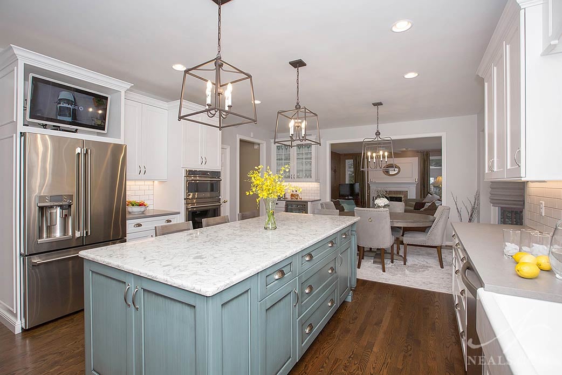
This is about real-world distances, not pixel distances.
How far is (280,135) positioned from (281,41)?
4951mm

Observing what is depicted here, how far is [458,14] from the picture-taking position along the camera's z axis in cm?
226

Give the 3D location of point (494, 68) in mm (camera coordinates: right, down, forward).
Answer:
(1686, -938, 2254)

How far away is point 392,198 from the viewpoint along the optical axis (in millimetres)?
11805

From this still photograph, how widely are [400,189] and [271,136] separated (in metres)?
6.60

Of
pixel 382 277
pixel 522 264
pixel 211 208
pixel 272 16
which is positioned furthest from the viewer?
pixel 211 208

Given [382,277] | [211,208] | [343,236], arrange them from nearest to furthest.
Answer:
[343,236] → [382,277] → [211,208]

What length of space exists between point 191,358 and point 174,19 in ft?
8.04

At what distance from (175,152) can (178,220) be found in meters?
1.03

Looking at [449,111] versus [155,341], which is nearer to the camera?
[155,341]

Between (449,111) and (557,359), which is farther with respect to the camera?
(449,111)

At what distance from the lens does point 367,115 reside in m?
5.69

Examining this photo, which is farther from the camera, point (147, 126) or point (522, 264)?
point (147, 126)

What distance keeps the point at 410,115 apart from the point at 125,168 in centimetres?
513

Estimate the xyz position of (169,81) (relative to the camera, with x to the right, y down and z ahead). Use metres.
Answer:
(-1.50, -1.43, 3.83)

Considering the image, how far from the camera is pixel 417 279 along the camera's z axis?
3.89 metres

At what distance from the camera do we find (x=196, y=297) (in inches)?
48.9

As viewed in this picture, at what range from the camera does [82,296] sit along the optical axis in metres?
2.92

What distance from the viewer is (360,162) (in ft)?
40.6

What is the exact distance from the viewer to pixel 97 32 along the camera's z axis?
2547 millimetres

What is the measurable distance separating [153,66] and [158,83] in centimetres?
66

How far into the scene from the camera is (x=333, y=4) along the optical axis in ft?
7.04

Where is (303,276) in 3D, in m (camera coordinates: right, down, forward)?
(0.16, 0.63, 2.01)
